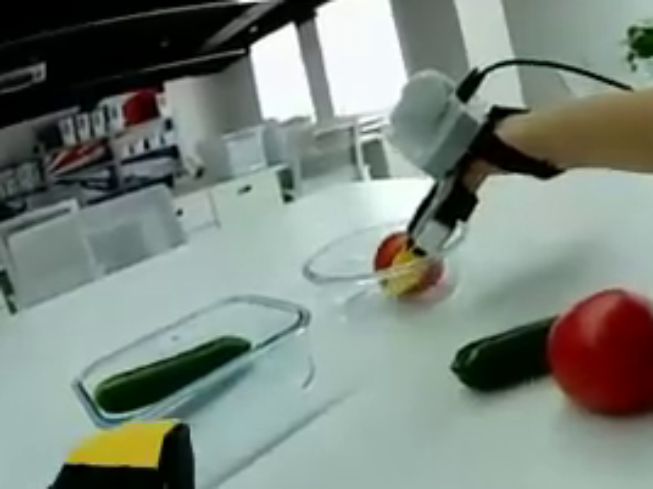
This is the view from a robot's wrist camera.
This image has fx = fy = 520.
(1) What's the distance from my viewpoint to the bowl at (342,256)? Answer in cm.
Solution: Estimated at 57.5 centimeters.
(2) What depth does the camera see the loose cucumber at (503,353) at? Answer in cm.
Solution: About 32.5 centimeters.
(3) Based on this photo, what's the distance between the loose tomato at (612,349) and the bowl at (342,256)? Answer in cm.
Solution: Straight line: 36.2 centimeters.
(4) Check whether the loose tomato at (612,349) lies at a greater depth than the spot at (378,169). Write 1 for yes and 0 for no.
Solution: 0
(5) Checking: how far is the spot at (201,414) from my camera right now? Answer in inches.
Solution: Somewhere near 14.7 inches.
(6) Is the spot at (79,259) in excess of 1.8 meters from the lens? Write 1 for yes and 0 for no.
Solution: 0
